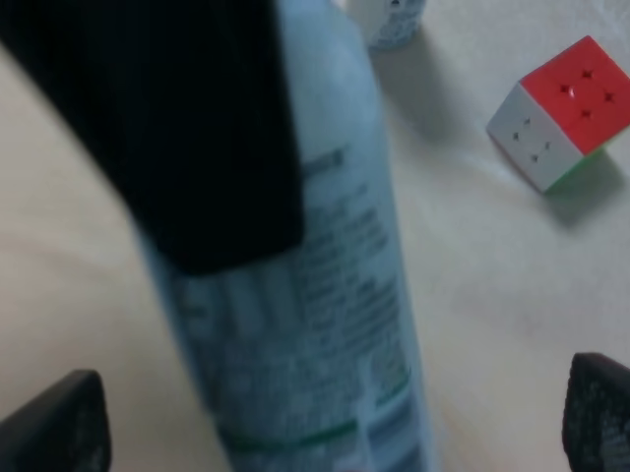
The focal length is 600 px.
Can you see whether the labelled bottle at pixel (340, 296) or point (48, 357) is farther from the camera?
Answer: The farther one is point (48, 357).
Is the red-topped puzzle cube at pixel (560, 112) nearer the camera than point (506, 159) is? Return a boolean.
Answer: True
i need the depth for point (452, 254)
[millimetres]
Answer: 381 mm or so.
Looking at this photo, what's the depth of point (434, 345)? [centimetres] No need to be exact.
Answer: Depth: 36 cm.
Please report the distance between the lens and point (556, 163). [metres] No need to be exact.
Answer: Around 0.36 m.
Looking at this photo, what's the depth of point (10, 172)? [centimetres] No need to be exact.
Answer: I'd estimate 37 cm.
